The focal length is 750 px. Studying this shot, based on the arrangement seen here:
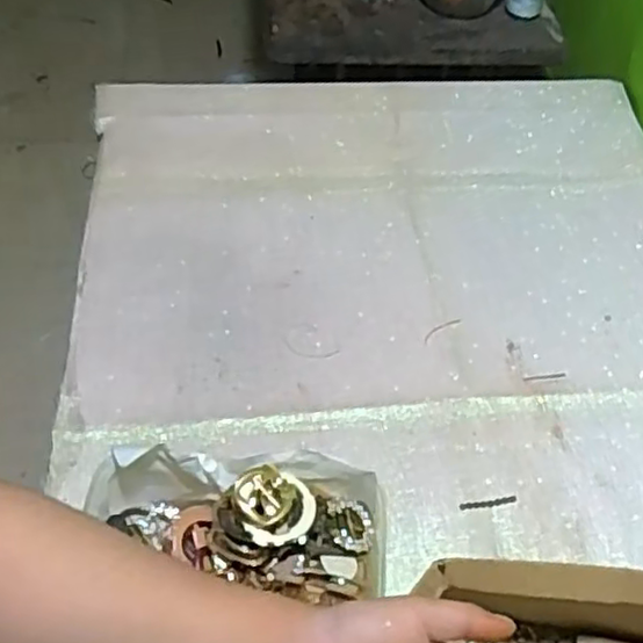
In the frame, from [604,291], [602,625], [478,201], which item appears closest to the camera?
[602,625]

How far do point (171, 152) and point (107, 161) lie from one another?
0.214ft

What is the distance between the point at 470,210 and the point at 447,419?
24.0 cm

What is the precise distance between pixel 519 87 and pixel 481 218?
0.202m

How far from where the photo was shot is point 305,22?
3.030 ft

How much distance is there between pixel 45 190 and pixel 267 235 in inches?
45.86

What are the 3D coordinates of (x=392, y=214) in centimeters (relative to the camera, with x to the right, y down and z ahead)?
(7.1, -10.7, 74.3)

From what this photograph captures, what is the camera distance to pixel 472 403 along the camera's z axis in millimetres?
617

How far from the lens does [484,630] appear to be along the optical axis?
1.274ft

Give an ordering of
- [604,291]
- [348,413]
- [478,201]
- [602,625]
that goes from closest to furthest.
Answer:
[602,625], [348,413], [604,291], [478,201]

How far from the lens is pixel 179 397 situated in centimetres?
61.6

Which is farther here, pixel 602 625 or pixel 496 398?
pixel 496 398

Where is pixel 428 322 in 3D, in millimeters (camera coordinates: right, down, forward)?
(95, 0, 666)

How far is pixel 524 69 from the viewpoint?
35.95 inches

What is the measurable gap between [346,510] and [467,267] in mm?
298

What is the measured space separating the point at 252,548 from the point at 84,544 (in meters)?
0.159

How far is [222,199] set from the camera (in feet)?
2.443

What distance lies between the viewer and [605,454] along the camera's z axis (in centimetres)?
59.2

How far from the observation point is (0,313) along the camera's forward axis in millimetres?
1524

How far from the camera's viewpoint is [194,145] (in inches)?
31.05

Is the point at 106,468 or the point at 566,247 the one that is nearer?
the point at 106,468

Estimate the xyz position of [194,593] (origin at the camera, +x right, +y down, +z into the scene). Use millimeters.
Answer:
(-61, 130, 368)

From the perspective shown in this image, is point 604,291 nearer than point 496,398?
No
